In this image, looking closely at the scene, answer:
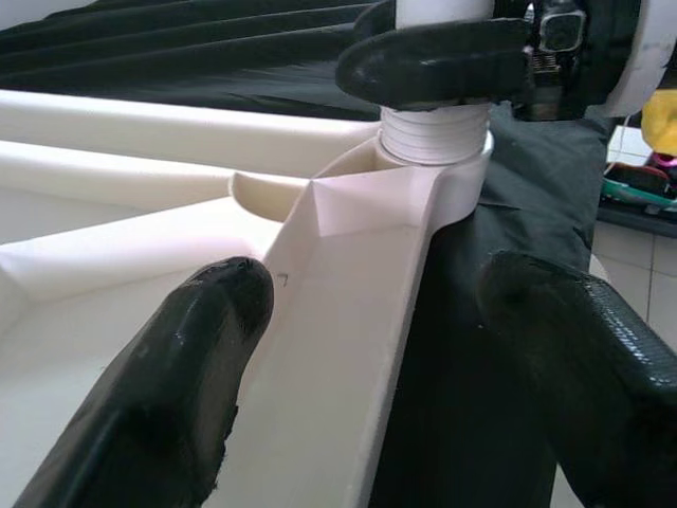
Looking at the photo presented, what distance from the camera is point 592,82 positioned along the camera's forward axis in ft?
0.44

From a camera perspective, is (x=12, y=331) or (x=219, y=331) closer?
(x=219, y=331)

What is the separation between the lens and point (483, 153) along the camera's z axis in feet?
0.63

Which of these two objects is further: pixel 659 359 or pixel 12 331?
pixel 12 331

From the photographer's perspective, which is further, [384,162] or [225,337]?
[384,162]

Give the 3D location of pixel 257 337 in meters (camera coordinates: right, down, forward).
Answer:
(-0.019, 0.018, 0.095)

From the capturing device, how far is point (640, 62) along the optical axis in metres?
0.12

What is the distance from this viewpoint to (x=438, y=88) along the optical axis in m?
0.14

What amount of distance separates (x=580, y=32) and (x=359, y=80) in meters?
0.07

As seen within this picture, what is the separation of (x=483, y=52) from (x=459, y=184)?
6.9cm

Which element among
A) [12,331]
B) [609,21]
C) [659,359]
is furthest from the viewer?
[12,331]

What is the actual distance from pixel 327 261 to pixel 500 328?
0.11m

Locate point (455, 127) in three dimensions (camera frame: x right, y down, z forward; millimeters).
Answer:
(44, -51, 172)

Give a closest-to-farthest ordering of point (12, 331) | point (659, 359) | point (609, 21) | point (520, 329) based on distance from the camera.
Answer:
point (659, 359) → point (520, 329) → point (609, 21) → point (12, 331)

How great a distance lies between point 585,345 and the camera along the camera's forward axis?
0.07m

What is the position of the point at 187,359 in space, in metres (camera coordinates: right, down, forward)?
(-0.023, 0.015, 0.062)

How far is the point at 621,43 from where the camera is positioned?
12.4cm

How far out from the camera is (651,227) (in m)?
0.91

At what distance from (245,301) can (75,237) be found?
12.8 centimetres

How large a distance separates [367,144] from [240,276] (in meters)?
0.13

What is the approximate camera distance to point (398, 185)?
0.19m

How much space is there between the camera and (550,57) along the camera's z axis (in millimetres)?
131

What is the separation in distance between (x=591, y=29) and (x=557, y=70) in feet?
0.04
